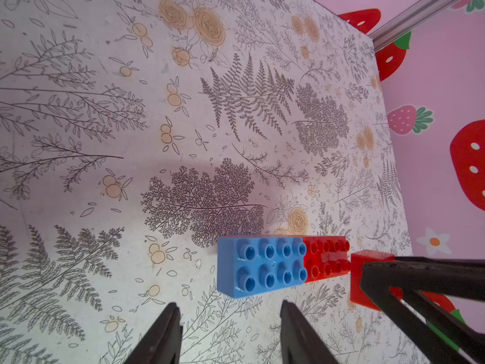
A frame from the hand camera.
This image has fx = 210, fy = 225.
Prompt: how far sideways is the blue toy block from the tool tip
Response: right 1.7 cm

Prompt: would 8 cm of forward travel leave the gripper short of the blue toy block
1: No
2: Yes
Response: 1: No

